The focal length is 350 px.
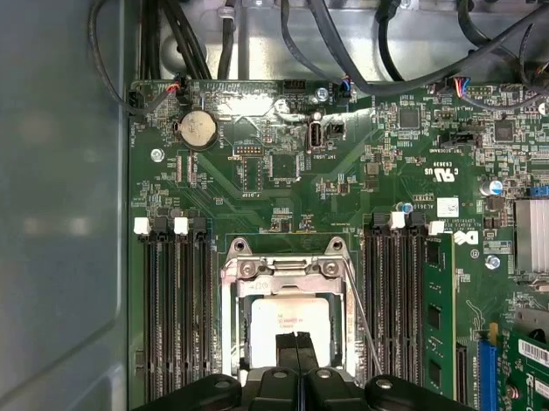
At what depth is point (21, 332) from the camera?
11.1 cm

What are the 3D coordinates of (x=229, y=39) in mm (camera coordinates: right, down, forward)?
(-28, -104, 216)

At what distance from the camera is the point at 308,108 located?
202 mm

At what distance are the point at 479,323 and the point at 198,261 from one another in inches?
6.58

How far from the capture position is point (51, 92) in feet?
0.42

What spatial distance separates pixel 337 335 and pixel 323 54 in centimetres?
17.0

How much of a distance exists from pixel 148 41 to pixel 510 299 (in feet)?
0.88

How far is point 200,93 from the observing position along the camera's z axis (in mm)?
200

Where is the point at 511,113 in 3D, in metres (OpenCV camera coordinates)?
(0.143, -0.055, 0.207)

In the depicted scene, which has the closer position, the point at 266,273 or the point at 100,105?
the point at 100,105

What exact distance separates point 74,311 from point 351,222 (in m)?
0.14

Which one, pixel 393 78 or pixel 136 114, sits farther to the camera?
pixel 393 78

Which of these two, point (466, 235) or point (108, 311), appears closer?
point (108, 311)

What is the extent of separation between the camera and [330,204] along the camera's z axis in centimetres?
20.0

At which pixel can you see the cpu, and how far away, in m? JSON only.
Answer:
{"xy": [278, 321], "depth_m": 0.188}

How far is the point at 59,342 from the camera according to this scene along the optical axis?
0.434 feet

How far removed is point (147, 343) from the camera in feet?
0.62

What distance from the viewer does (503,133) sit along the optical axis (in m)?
0.21
